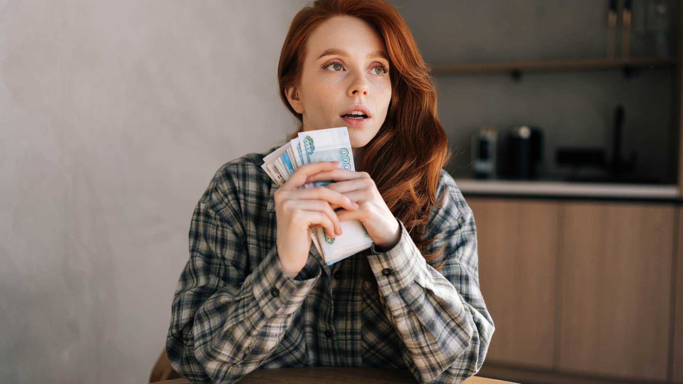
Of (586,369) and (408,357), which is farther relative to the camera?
(586,369)

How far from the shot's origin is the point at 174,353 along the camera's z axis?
1015 millimetres

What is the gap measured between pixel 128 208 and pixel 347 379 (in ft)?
3.81

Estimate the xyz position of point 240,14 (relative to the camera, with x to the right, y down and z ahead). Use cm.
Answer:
(-51, -89, 254)

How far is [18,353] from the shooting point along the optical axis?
1.34 meters

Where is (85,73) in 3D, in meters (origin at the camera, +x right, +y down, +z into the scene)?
(-0.78, -0.36, 1.55)

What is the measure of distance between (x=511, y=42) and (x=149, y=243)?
263 cm

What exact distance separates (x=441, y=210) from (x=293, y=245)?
0.47m

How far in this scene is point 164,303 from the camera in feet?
6.72

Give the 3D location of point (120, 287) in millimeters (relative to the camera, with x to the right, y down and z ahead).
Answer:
(-766, 330, 1751)

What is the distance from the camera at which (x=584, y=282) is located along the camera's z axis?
2.65 meters

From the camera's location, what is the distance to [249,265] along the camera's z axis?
3.84ft

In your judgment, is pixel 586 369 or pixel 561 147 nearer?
pixel 586 369

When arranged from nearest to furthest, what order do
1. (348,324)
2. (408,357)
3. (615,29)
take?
(408,357) → (348,324) → (615,29)

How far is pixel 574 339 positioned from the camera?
106 inches

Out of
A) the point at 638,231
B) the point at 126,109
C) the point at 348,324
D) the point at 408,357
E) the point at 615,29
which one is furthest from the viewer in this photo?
the point at 615,29

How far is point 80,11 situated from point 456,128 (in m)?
2.59

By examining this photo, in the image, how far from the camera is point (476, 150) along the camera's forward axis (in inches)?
131

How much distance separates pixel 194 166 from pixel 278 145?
1.99 ft

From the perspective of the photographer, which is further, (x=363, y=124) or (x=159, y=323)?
(x=159, y=323)

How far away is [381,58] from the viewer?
1130 mm

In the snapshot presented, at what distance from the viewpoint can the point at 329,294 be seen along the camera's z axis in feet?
3.82

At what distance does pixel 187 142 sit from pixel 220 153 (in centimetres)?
28
